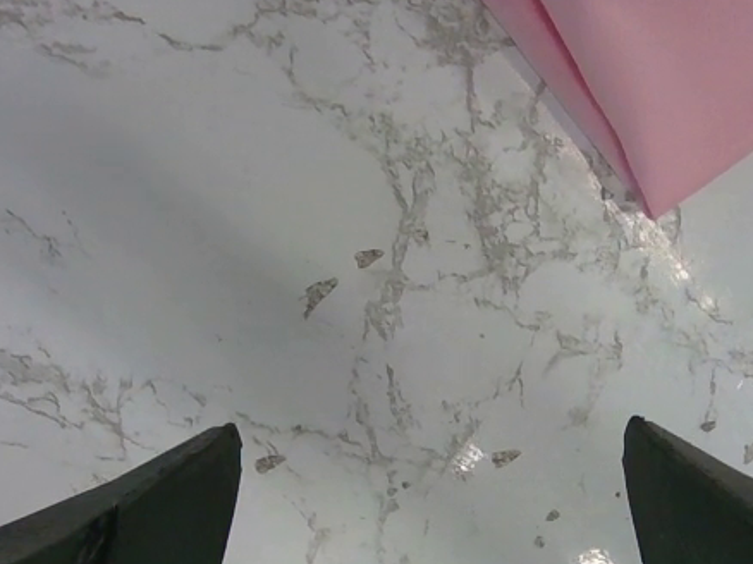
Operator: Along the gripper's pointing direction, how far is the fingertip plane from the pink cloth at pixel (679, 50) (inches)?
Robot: 4.5 in
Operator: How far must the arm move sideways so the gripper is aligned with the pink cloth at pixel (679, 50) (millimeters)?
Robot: right 74 mm
